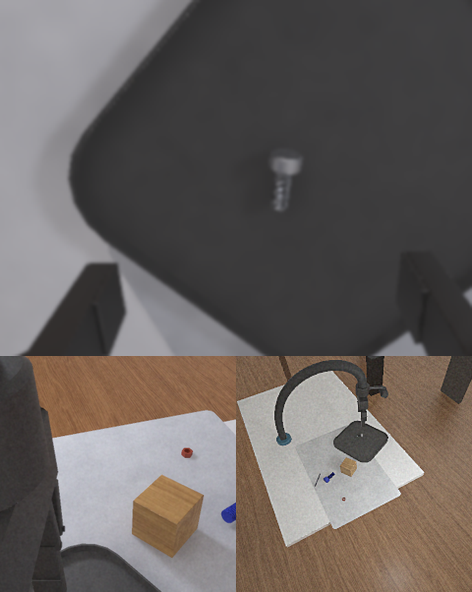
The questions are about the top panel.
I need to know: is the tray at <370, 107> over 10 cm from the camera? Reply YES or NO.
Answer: YES
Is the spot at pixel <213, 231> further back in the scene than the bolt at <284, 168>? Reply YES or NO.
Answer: YES
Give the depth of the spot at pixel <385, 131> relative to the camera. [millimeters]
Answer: About 279 mm from the camera.
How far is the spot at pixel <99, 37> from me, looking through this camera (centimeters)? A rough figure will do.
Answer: 28 cm, roughly.
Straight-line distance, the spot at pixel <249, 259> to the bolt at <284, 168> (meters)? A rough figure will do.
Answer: roughly 0.08 m
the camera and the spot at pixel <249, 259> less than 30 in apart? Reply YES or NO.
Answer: YES
